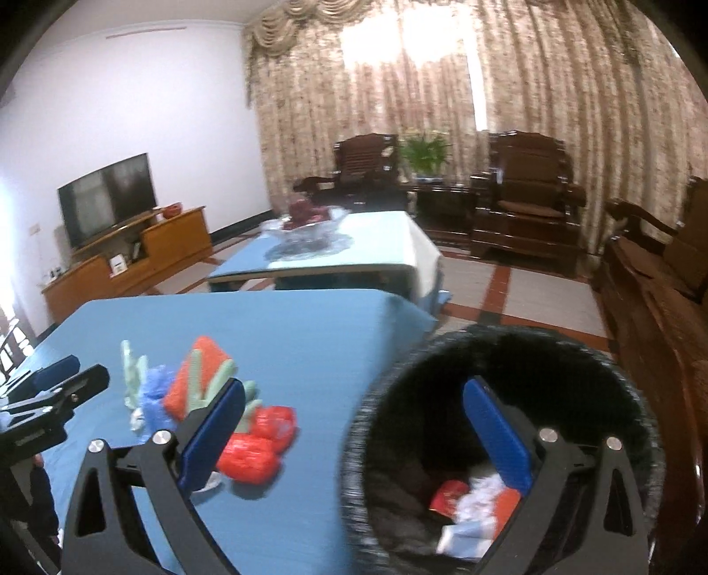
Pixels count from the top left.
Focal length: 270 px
Operator: Which is farther from the spot the photo was taken from, pixel (368,226) or the red wrappers at pixel (261,443)?
Robot: pixel (368,226)
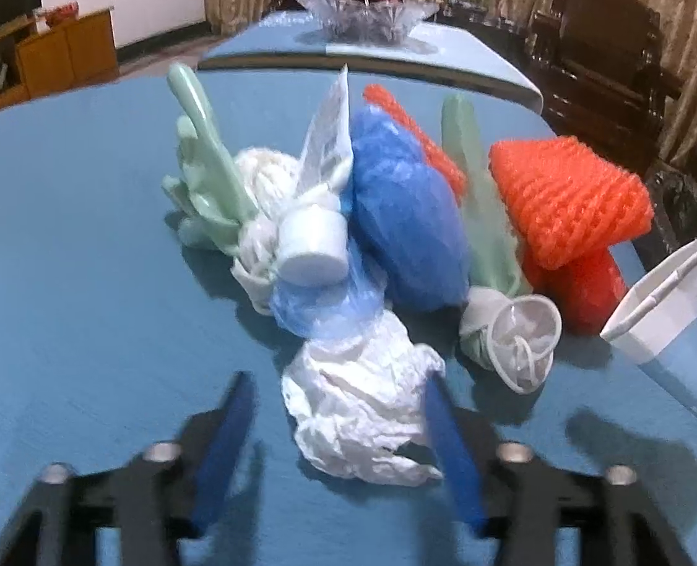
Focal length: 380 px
Operator: Which is farther from the spot the photo was taken from, the crumpled white tissue at pixel (362,409) or pixel (224,112)?
Robot: pixel (224,112)
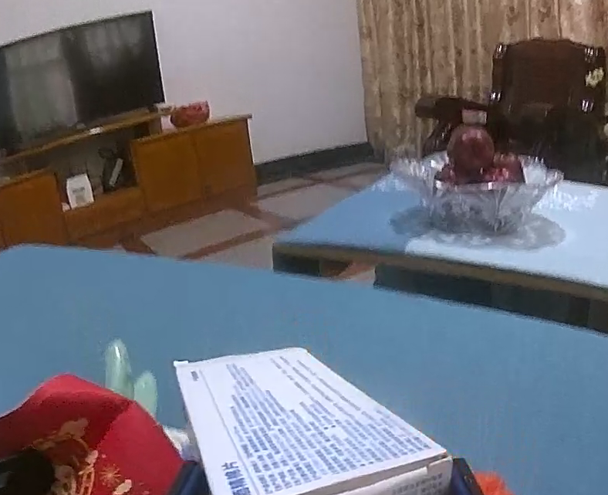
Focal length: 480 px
Operator: Which is farther from the spot the photo was taken from, the white cardboard box at pixel (315,460) or pixel (147,103)?
Robot: pixel (147,103)
